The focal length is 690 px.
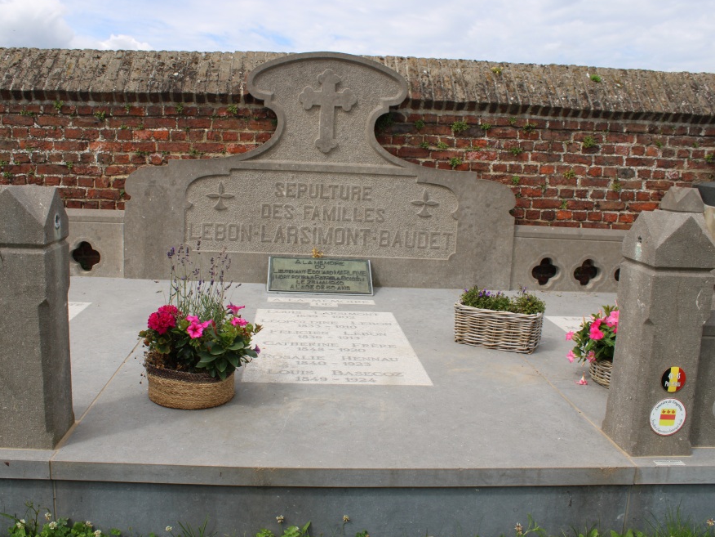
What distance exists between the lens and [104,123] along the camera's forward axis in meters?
7.24

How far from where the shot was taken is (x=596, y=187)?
25.6 feet

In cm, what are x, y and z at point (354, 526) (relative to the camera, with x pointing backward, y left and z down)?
(-342, 1, 128)

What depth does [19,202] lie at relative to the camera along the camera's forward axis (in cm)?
312

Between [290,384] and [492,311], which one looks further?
[492,311]

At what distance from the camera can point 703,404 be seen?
12.4 feet

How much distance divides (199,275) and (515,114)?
3816mm

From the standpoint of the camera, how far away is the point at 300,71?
23.5 feet

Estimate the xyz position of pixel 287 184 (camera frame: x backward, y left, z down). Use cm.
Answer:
(-725, 74, -89)

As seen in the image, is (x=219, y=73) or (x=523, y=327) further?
(x=219, y=73)

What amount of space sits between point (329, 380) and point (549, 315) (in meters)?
2.91

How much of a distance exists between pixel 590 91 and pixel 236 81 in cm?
385

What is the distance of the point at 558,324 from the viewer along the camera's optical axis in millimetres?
6351

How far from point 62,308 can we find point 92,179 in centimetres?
432

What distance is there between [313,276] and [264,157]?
4.44 ft

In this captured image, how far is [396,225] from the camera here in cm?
743

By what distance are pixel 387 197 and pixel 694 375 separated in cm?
424

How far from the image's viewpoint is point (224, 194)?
7.19m

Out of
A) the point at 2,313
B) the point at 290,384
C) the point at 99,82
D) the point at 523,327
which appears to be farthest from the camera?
the point at 99,82

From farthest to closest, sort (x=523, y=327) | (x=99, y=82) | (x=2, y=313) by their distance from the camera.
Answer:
(x=99, y=82) → (x=523, y=327) → (x=2, y=313)

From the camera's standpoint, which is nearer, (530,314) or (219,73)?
(530,314)

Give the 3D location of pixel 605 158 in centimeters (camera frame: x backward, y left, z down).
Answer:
(-773, -276, -123)

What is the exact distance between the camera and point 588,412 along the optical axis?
4.23 metres
